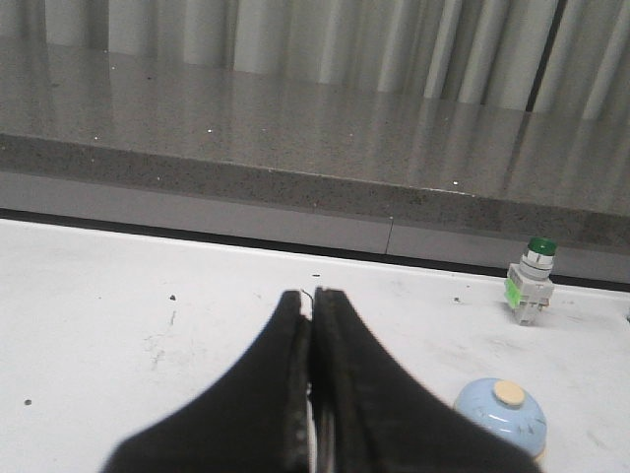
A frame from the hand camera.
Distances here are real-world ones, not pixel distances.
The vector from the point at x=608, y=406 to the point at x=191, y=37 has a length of 99.9 cm.
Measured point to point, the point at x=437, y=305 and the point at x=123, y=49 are 92.5 cm apart.
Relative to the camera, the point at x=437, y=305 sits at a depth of 48.1 cm.
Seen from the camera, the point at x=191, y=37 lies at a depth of 105.9 cm.
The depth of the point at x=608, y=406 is 37.9 cm.
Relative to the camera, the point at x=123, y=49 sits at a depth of 107.5 cm.
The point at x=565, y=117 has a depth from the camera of 109.4 cm.
